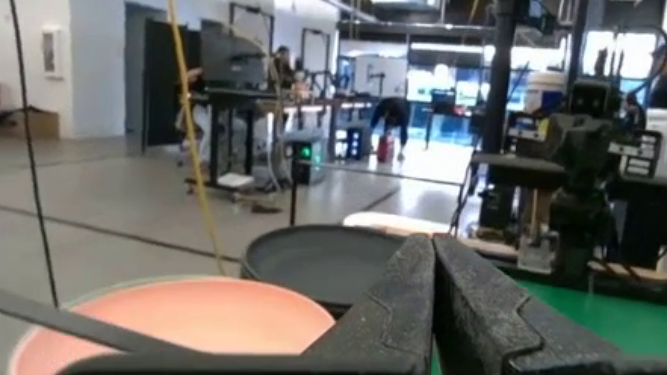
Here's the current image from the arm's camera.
the spot at (115, 26) depth estimate: 6.14 meters.
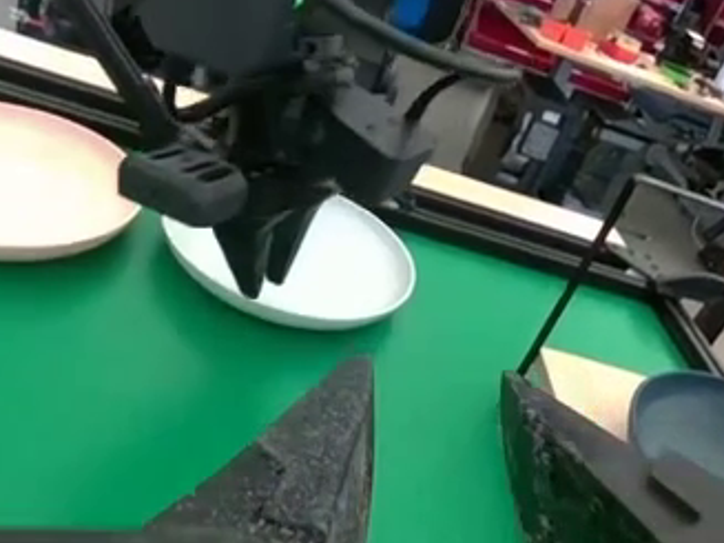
the spot at (262, 47) depth estimate: 0.27 meters.
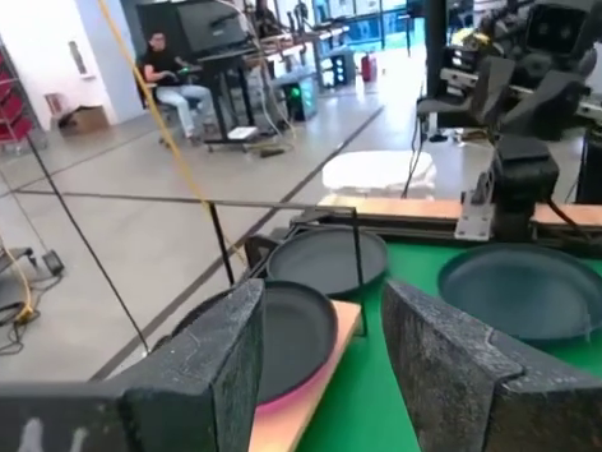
the spot at (0, 134) depth estimate: 5.63 meters.
